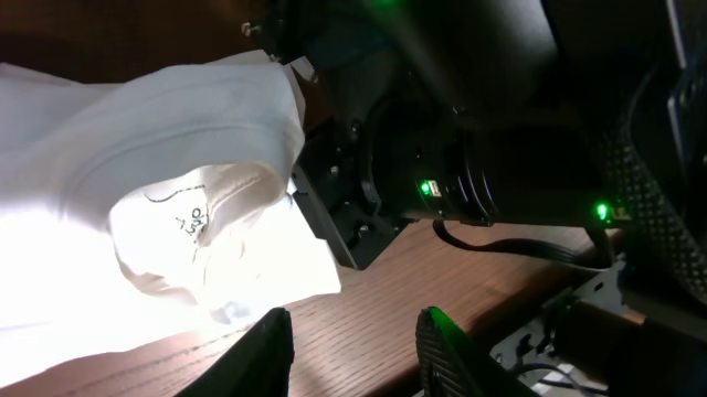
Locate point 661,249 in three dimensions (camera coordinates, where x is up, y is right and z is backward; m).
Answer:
(-0.011, 0.067, -0.078)

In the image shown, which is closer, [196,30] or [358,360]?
[196,30]

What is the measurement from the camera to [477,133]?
0.374 feet

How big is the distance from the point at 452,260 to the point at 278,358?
27.4 centimetres

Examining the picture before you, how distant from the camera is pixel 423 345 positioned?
0.296 ft

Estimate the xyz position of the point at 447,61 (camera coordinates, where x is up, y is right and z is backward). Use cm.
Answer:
(3.0, 2.0, -7.7)

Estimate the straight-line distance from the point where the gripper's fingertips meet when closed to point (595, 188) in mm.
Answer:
75

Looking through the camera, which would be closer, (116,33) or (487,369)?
(487,369)

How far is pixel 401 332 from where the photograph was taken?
321mm

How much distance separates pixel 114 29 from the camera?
20.8 centimetres

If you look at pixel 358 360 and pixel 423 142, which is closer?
pixel 423 142

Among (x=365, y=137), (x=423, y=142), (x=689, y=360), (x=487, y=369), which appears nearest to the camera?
(x=487, y=369)

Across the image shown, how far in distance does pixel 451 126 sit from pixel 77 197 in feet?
0.464

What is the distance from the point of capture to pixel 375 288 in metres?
0.304

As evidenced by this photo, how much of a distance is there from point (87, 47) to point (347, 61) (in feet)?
0.535

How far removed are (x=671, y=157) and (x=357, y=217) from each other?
4.52 inches

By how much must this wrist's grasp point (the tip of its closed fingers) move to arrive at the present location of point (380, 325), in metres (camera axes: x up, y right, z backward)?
(-0.076, 0.022, -0.215)

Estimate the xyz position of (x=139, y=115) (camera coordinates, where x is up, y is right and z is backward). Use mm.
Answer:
(33, -85, -139)

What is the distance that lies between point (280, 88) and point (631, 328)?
338mm

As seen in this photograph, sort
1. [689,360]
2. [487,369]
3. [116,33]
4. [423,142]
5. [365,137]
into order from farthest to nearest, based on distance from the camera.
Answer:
[689,360] → [116,33] → [365,137] → [423,142] → [487,369]

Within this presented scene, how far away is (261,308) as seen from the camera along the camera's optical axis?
0.797 ft

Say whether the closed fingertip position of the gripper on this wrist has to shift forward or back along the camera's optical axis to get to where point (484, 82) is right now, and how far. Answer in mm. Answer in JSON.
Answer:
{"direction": "back", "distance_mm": 17}

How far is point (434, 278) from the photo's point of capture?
32.8 cm

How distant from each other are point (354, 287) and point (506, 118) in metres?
0.233

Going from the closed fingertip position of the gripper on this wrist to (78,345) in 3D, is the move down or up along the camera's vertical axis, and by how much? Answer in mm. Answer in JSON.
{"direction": "down", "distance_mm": 50}

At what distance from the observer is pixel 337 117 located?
158mm

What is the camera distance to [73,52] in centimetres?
20.1
